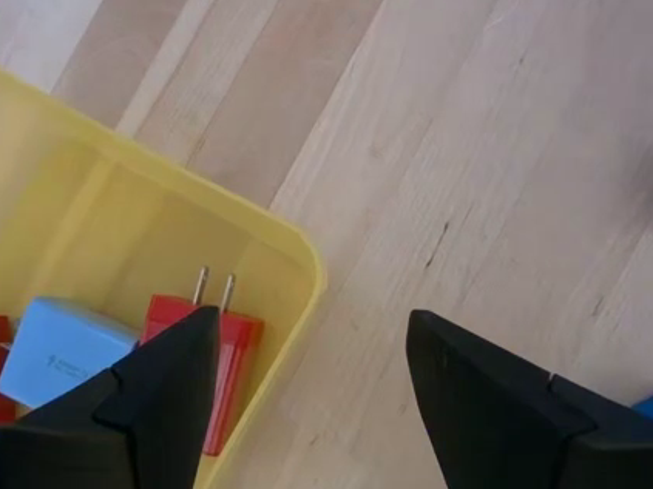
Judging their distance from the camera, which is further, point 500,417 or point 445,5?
point 445,5

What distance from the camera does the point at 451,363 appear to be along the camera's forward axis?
8.7cm

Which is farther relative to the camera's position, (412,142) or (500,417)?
(412,142)

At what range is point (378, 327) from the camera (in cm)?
21.7

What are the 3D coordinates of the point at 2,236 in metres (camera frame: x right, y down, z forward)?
(-0.171, -0.004, 0.244)

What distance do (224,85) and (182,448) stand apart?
20.1 centimetres

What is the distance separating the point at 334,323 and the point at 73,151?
0.16 metres

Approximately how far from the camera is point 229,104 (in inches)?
9.47

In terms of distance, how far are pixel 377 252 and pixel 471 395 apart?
0.466ft

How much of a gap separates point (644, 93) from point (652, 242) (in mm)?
62

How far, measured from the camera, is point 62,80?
25.4cm

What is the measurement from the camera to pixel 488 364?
8.1 cm

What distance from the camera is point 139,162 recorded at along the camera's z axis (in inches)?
9.40

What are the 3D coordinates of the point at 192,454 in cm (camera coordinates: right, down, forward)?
(-2.3, 3.5, 8.2)

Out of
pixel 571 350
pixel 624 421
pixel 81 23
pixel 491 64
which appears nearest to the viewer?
pixel 624 421

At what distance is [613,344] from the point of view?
207mm

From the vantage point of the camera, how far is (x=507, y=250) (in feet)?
0.71

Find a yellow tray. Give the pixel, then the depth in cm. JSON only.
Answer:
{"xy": [60, 253], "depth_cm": 23.9}
